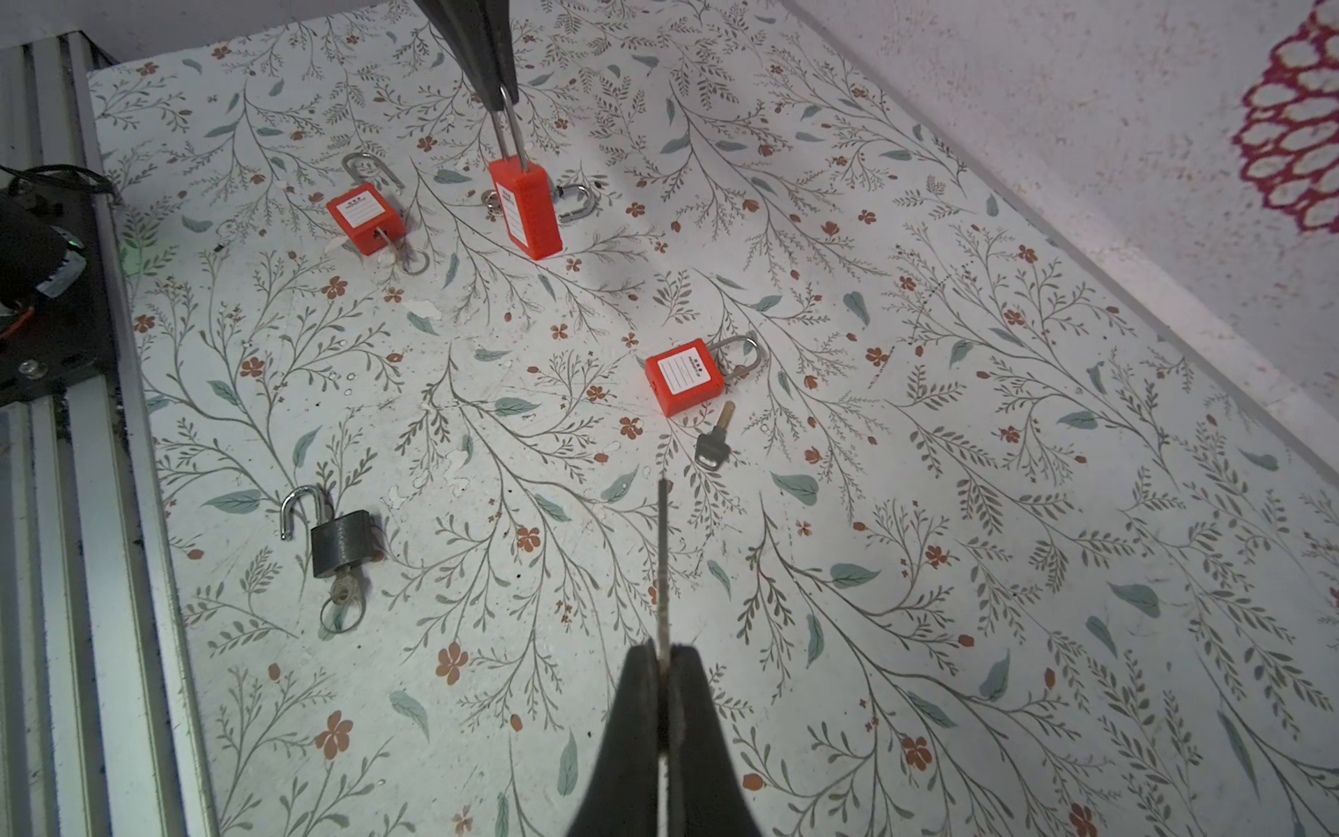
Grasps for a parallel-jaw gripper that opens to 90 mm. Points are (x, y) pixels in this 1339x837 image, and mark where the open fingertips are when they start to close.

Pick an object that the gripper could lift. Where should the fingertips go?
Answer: [[640, 400], [723, 366]]

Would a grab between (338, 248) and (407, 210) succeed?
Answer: Yes

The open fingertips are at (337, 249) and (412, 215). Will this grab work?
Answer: Yes

